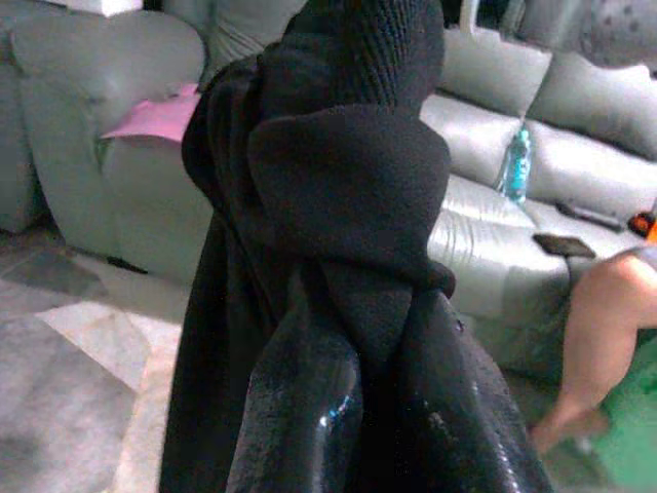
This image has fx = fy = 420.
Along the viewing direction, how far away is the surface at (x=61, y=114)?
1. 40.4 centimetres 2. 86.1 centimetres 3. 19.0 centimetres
2. 86.1 centimetres
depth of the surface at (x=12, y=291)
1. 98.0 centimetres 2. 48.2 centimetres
1. 98.0 centimetres
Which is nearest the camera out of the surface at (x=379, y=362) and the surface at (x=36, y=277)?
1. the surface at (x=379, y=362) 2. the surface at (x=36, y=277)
1. the surface at (x=379, y=362)
